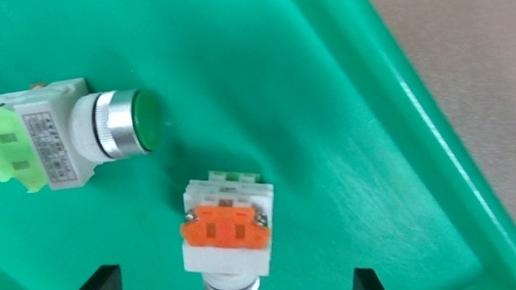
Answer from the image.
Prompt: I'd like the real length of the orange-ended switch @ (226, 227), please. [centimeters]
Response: Around 3.5 cm, longest side.

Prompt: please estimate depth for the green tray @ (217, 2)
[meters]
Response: Somewhere near 0.151 m.

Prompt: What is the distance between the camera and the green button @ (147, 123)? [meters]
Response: 0.157 m.

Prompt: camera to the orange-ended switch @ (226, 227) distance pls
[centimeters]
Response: Depth: 16.1 cm.

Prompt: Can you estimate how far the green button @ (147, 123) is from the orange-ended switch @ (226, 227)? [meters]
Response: Approximately 0.052 m.

